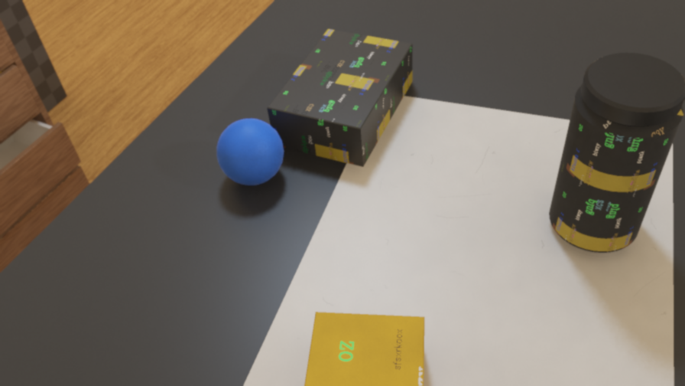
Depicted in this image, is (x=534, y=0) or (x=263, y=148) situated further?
(x=534, y=0)

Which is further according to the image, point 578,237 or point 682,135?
point 682,135

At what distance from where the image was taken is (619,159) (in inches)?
16.72

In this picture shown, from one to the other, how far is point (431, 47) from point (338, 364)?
404 mm

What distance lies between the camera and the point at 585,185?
1.489 ft

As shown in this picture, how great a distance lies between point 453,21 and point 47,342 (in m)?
0.516

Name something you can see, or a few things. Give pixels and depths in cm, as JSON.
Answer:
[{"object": "box", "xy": [342, 96], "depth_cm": 58.0}, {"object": "ball", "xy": [250, 152], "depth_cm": 53.6}, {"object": "jar", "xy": [615, 149], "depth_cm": 42.0}]

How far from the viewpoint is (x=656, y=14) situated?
28.01 inches

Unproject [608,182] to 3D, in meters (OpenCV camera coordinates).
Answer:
(0.178, -0.007, 0.441)

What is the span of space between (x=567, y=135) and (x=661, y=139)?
2.46 inches

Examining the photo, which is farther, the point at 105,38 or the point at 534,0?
the point at 105,38

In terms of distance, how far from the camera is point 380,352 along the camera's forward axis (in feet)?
1.348

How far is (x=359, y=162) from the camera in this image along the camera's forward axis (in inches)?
22.77

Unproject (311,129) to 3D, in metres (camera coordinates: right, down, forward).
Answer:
(-0.027, -0.055, 0.573)

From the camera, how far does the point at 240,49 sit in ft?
2.378

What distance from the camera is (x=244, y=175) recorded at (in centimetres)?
54.5

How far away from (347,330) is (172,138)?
0.298 m

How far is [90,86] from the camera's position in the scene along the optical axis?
2.160 meters
